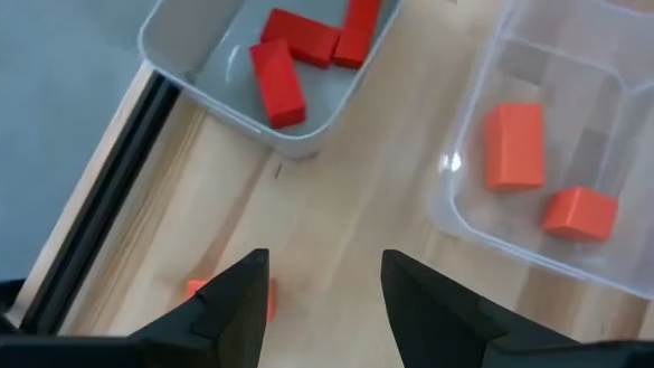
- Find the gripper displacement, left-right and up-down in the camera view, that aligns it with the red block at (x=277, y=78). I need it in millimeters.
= left by 27, then up by 51
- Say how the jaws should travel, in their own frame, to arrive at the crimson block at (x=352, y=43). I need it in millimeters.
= right by 32, then up by 79, then forward by 219
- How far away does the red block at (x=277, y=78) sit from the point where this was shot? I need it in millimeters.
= 277
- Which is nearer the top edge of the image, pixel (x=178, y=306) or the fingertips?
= the fingertips
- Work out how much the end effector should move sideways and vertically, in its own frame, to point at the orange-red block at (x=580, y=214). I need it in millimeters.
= right by 185, then down by 36
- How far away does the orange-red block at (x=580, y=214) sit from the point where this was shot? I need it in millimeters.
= 249
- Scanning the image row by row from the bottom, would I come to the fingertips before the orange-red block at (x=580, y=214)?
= yes
